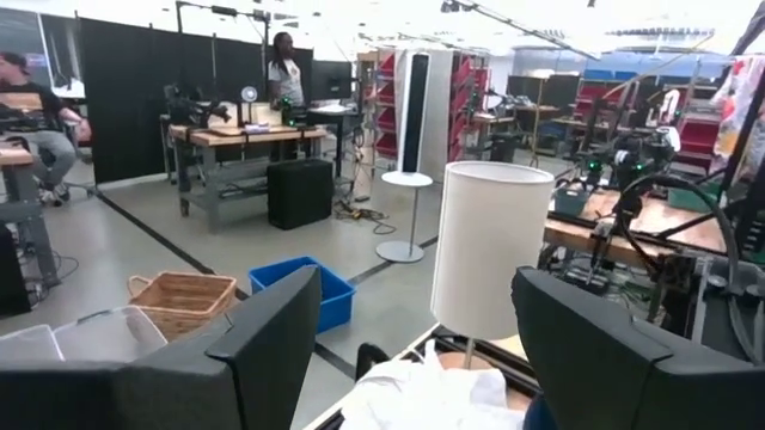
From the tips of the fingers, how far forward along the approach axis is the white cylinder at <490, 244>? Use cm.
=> The along-axis distance from the fingertips to the white cylinder at <490, 244> works out to 39.1 cm.
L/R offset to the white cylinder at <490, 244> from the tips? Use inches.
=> To be in line with the white cylinder at <490, 244>, the fingertips should slide 5.2 in to the right.
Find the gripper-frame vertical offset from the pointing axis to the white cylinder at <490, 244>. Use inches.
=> In the end effector's frame, the vertical correction needed to align with the white cylinder at <490, 244> is 6.3 in down.
